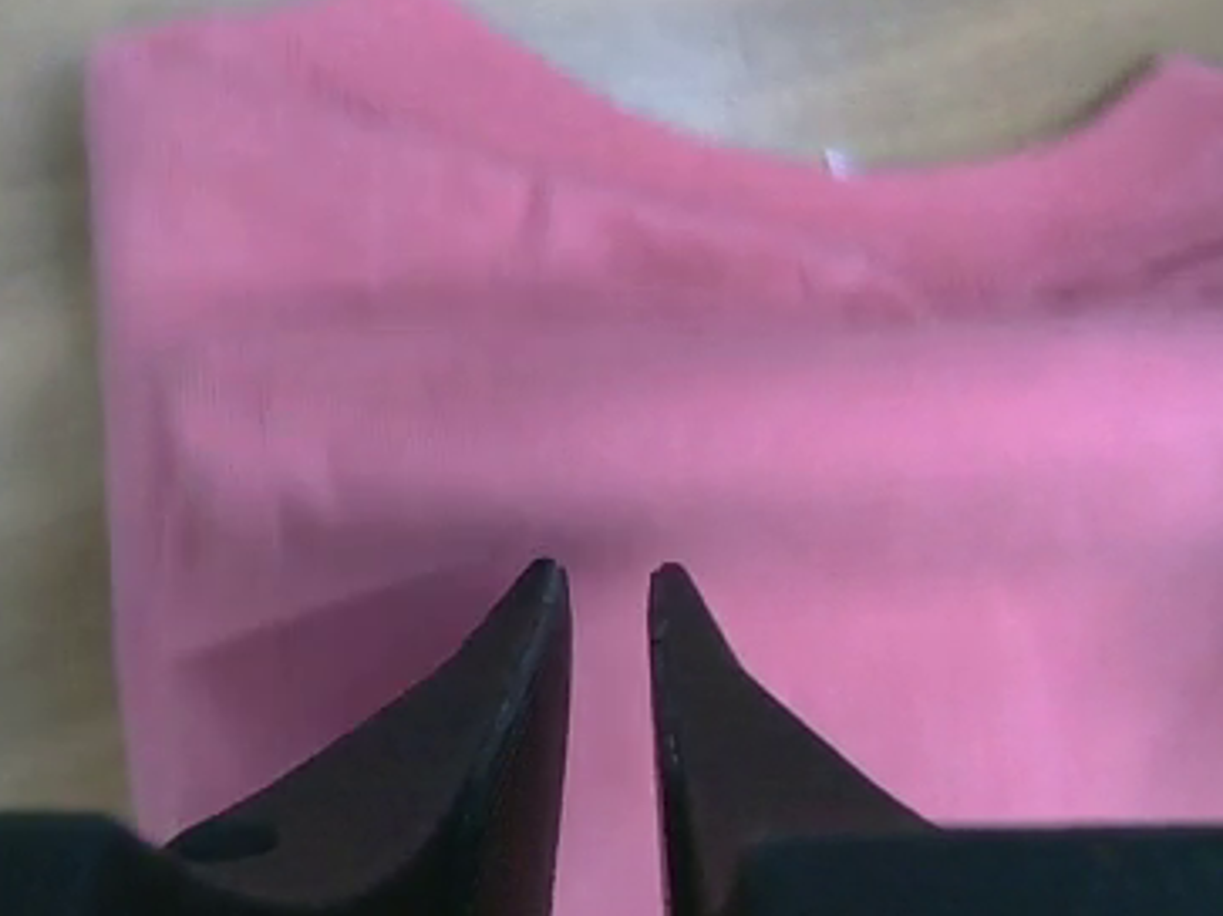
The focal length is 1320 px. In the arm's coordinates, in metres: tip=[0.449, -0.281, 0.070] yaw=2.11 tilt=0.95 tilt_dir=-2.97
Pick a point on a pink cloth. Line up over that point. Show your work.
Pink cloth: pixel (1066, 469)
Spot straight below the gripper: (490, 558)
Offset right in the picture ~ 0.103 m
Offset up in the picture ~ 0.009 m
Picture right, in the arm's axes = (cos(yaw), sin(yaw)) = (cos(2.11), sin(2.11)) = (-0.513, 0.858)
Picture up, in the arm's axes = (-sin(yaw), cos(yaw)) = (-0.858, -0.513)
Move = offset right * picture right + offset up * picture up = 0.103 * (-0.513, 0.858) + 0.009 * (-0.858, -0.513) = (-0.061, 0.084) m
New position = tip + move = (0.449, -0.281) + (-0.061, 0.084) = (0.388, -0.197) m
Length of the move = sqrt((-0.061)**2 + 0.084**2) = 0.104 m
Lined up to begin with (within 0.02 m)? 0.104 >= 0.02, so no
